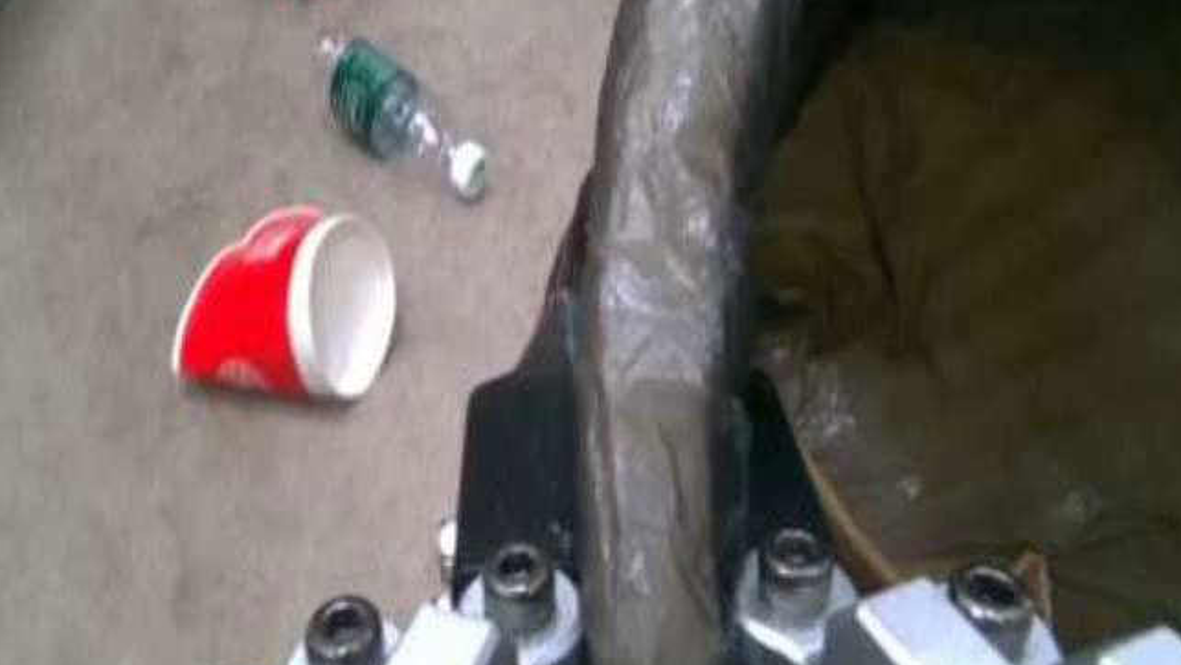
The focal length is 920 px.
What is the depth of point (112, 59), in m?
0.861
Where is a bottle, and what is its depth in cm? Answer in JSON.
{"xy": [384, 114], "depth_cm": 78.6}
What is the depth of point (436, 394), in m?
0.639
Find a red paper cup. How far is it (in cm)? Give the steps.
Pixel: (287, 316)
Edges: (195, 284), (394, 318)
Span in the image = sqrt((394 - 195)**2 + (318 - 284)**2) = 202 px
True span ~ 13.8 cm
Depth = focal length * true span / span in the image = 920 * 13.8 / 202 = 62.9 cm
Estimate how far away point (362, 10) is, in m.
0.953
